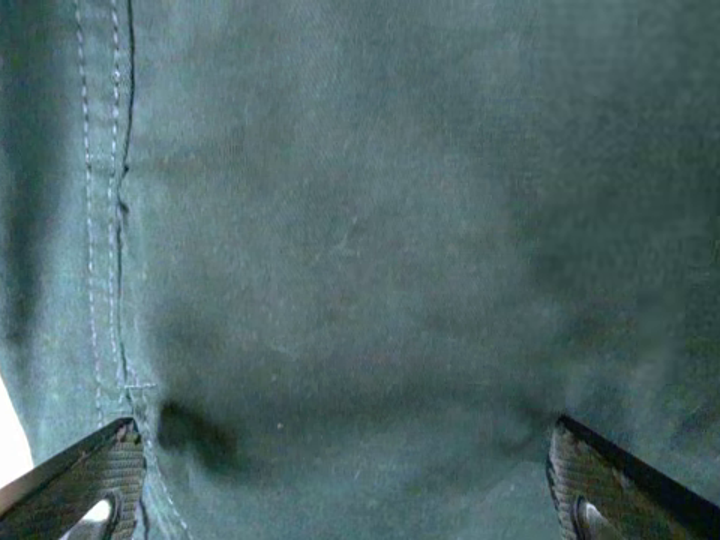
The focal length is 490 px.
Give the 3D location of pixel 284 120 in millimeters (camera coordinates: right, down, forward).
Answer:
(-15, -29, 94)

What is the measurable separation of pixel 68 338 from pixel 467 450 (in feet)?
0.306

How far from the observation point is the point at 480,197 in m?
0.096

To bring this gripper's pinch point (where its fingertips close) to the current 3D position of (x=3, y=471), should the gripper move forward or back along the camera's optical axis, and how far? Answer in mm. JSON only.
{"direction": "forward", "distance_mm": 34}

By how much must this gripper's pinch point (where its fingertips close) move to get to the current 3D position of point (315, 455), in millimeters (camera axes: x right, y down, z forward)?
(-7, 7, 13)

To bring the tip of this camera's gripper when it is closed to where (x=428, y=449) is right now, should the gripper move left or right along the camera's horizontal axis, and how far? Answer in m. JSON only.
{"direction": "right", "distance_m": 0.018}

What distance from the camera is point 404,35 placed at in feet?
0.296

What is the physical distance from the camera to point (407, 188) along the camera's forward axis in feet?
0.316

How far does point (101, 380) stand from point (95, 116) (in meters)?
0.058

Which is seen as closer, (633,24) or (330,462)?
(633,24)

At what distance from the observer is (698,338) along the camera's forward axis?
103mm

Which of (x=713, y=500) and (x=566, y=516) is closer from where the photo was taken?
(x=566, y=516)

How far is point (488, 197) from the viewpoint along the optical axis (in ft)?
0.313

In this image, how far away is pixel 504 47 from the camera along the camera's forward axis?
8.9 centimetres

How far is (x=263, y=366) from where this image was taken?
10.3 centimetres

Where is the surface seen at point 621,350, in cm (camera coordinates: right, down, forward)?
(5.5, 1.7, 10.3)

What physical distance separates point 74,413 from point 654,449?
133 mm

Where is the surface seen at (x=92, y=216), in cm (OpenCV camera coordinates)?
(-5.6, -1.1, 10.1)

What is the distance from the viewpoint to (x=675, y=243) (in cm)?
9.7

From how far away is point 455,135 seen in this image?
93mm

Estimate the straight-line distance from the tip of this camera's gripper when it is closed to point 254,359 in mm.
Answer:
26

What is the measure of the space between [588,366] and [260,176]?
0.079 meters

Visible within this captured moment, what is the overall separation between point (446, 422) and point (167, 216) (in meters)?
0.074
